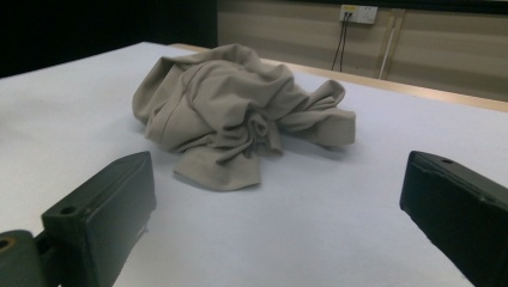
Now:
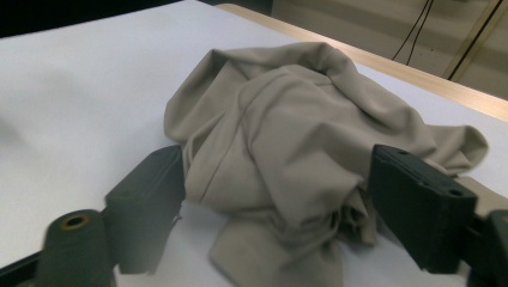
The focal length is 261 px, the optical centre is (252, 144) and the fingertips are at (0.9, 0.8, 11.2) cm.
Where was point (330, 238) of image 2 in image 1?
[249, 146]
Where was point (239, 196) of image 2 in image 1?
[186, 129]
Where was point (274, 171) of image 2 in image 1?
[205, 105]
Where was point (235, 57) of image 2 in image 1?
[178, 61]
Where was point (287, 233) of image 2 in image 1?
[217, 139]
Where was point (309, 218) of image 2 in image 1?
[228, 124]
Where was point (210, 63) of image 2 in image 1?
[161, 67]
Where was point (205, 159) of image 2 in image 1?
[163, 112]
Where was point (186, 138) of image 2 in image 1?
[149, 112]
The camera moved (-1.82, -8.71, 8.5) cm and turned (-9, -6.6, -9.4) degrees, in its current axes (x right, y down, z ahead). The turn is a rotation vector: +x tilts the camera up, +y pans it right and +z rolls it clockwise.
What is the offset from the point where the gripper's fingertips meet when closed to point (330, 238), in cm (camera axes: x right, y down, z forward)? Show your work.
Same point in image 1: (249, 146)
Lens distortion: small
Corrected for the turn = (249, 146) rotated by (9, 6.6, 9.4) degrees = (282, 107)
Disparity in y = 107 − 238 = -131 px
Pixels from centre = 107 − 144 = -37 px
Depth = (focal length × move down − pixels from centre × move ahead) / disparity = (261 × (-8.71) − (-37) × 8.5) / (-131) = (-2273.31 − (-314.5)) / (-131) = -1958.81 / (-131) = 15.0 cm
Right of the camera = (x − centre x) × depth / focal length = (330 − 252) × 15.0 / 261 = 4.5 cm
Down from the camera = (y − centre y) × depth / focal length = (238 − 144) × 15.0 / 261 = 5.4 cm
Offset = (right, down, depth) − fingertips = (4.5, 5.4, 15.0) − (0.9, 0.8, 11.2) = (3.6, 4.6, 3.8) cm
Is that point where the fingertips would close? no
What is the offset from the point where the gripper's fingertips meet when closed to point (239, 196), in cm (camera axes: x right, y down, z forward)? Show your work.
Same point in image 1: (186, 129)
Lens distortion: small
Corrected for the turn = (186, 129) rotated by (9, 6.6, 9.4) degrees = (223, 80)
Disparity in y = 80 − 196 = -116 px
Pixels from centre = 80 − 144 = -64 px
Depth = (focal length × move down − pixels from centre × move ahead) / disparity = (261 × (-8.71) − (-64) × 8.5) / (-116) = (-2273.31 − (-544)) / (-116) = -1729.31 / (-116) = 14.9 cm
Right of the camera = (x − centre x) × depth / focal length = (239 − 252) × 14.9 / 261 = -0.7 cm
Down from the camera = (y − centre y) × depth / focal length = (196 − 144) × 14.9 / 261 = 3.0 cm
Offset = (right, down, depth) − fingertips = (-0.7, 3.0, 14.9) − (0.9, 0.8, 11.2) = (-1.6, 2.2, 3.7) cm
Is that point where the fingertips would close? no
